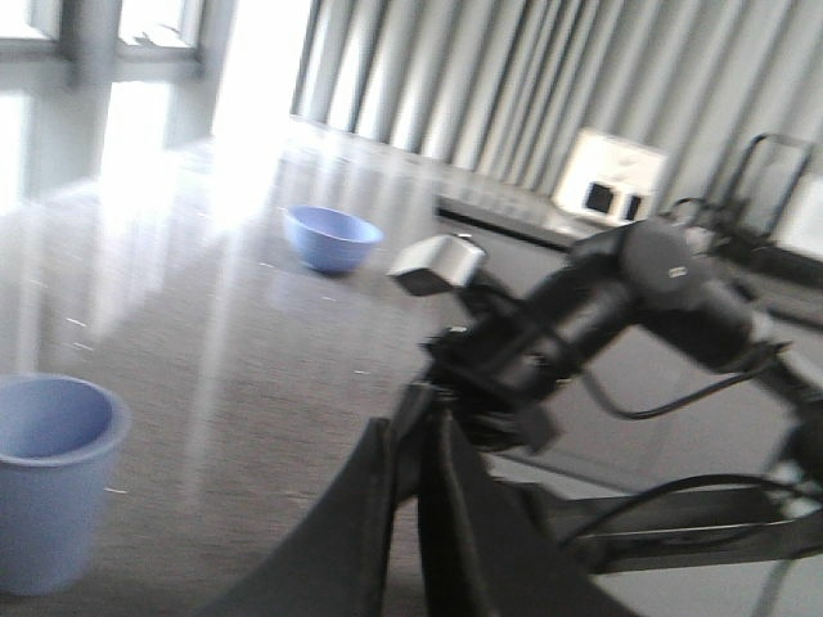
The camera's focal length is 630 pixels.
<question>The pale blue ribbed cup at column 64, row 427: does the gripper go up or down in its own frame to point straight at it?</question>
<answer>down</answer>
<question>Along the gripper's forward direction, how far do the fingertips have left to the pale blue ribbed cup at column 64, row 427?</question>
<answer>24.9 centimeters</answer>
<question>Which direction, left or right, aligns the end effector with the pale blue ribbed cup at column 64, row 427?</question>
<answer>left</answer>
